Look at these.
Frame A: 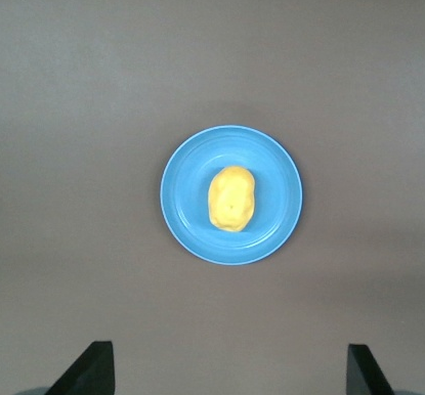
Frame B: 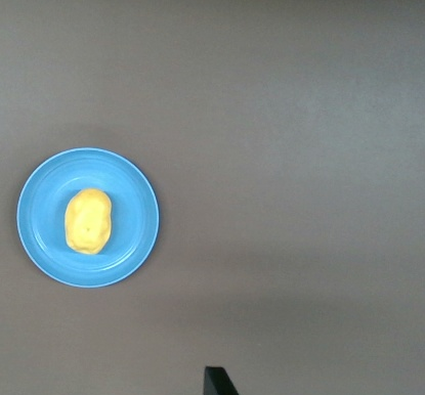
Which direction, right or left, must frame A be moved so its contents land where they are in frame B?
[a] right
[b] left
b
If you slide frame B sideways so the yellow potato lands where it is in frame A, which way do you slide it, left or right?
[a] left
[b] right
b
